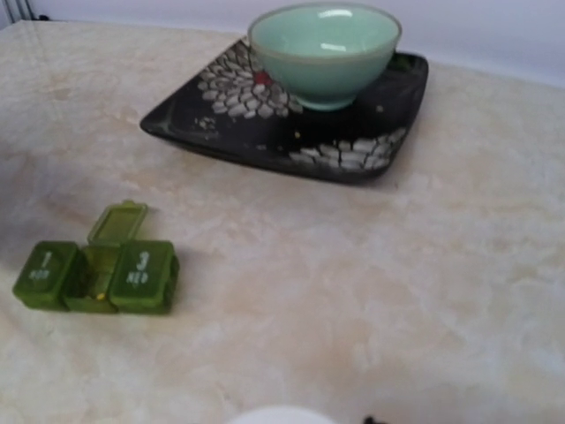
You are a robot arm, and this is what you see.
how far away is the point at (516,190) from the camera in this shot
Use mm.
290 millimeters
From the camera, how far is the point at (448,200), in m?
0.286 meters
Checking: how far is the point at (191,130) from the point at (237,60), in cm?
11.5 centimeters
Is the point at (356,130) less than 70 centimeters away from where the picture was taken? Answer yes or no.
yes
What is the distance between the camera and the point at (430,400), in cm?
19.0 centimeters
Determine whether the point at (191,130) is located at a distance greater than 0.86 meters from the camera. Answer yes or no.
no
